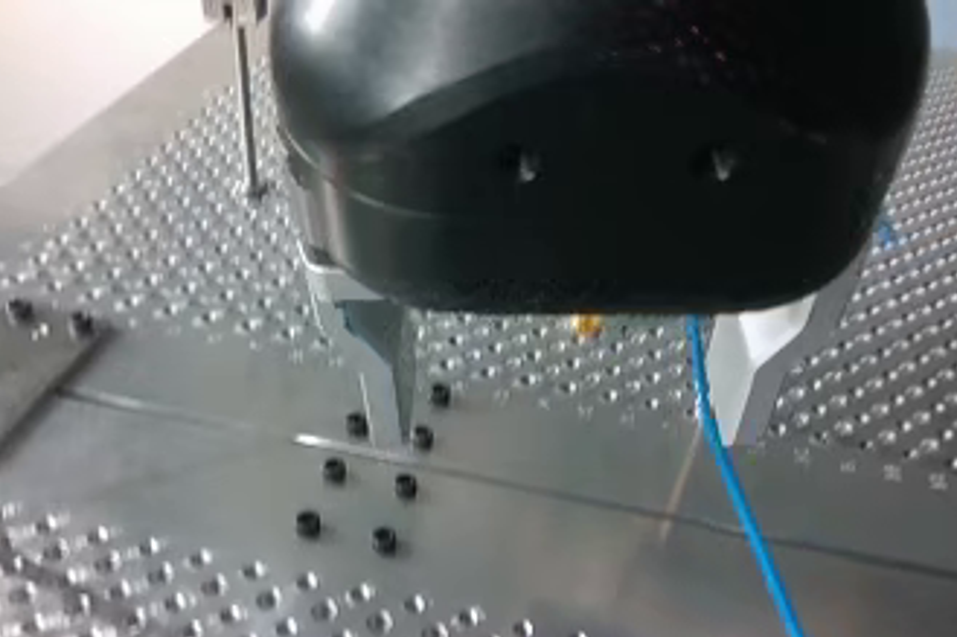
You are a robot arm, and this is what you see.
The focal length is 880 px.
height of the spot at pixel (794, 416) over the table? The spot at pixel (794, 416) is 0.000 m above the table.
